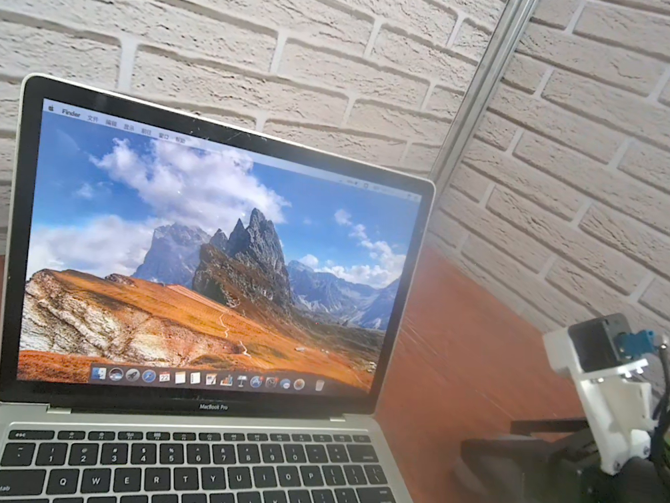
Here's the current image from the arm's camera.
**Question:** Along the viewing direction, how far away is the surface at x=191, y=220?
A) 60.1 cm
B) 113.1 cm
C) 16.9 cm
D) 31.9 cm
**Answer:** D

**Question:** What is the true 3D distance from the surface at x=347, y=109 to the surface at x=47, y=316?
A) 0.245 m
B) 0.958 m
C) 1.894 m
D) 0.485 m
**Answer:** D

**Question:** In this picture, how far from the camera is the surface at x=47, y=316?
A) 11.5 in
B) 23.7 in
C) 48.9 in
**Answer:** A

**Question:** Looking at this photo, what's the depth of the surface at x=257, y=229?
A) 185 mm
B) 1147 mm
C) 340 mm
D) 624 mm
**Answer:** C

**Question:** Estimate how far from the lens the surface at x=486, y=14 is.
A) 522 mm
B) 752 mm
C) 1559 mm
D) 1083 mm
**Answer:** B

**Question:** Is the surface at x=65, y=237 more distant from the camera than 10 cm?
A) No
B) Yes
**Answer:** B

